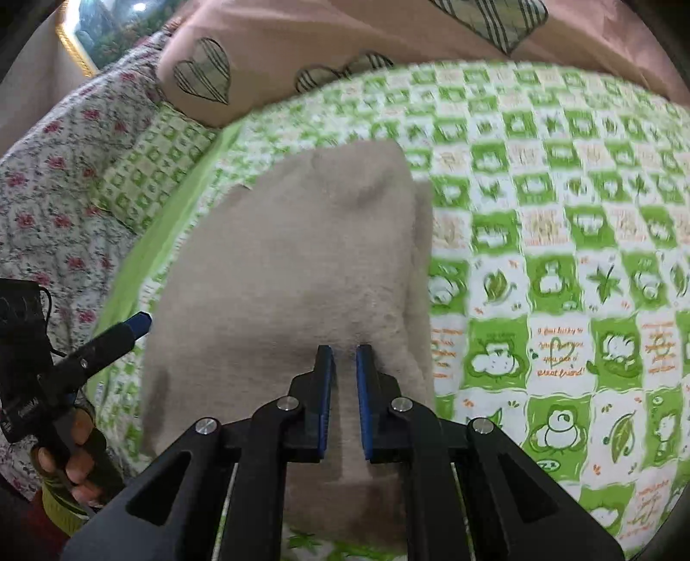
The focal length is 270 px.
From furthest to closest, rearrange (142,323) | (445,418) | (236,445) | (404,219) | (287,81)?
(287,81) > (142,323) > (404,219) > (445,418) > (236,445)

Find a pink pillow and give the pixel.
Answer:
(276, 52)

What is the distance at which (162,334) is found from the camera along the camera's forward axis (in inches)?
6.40

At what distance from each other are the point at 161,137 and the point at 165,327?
0.625 m

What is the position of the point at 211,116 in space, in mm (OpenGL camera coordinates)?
(-346, 445, -534)

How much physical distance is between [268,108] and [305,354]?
552mm

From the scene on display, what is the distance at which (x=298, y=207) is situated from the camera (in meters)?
0.183

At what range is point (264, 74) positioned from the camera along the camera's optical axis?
396 mm

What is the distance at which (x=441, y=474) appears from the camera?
0.049 metres

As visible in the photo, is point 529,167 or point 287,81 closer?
point 529,167

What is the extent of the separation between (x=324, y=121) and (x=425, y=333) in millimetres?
350

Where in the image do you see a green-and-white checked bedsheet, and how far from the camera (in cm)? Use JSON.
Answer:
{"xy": [561, 268], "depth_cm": 13.0}

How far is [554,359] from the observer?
0.347 ft

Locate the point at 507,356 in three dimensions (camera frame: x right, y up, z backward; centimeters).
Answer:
(9.3, -4.0, -12.5)

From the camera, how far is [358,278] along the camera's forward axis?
0.439 feet

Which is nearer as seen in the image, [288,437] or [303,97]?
[288,437]

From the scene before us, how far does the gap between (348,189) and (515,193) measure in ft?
0.470

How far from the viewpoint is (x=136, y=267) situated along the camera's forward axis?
42.0 centimetres

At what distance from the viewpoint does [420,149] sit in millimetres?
250
